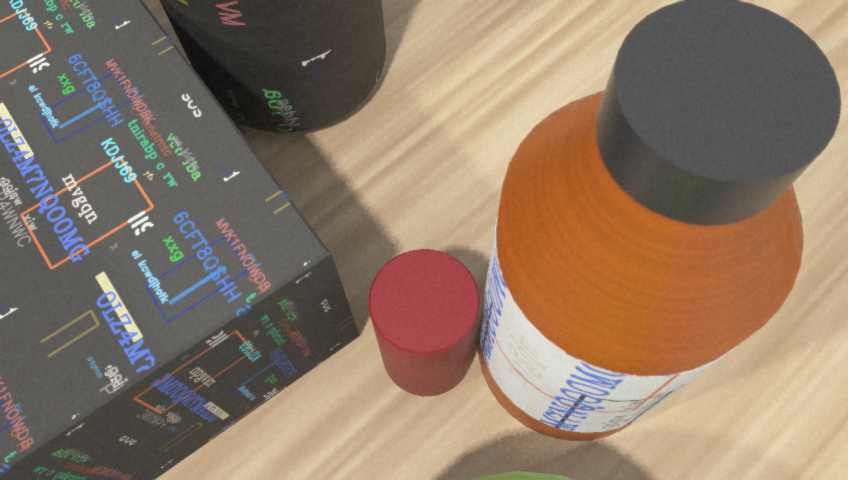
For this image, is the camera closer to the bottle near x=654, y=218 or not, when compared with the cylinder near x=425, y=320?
Yes.
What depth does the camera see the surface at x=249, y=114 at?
Around 23.4 cm.
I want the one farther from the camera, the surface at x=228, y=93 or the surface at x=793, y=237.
The surface at x=228, y=93.
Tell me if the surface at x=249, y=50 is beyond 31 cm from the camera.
No.
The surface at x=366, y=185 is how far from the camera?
Around 24.0 cm.
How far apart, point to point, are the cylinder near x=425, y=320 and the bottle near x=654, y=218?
Around 7.5 cm.
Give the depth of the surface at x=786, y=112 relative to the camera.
Around 9.7 cm.
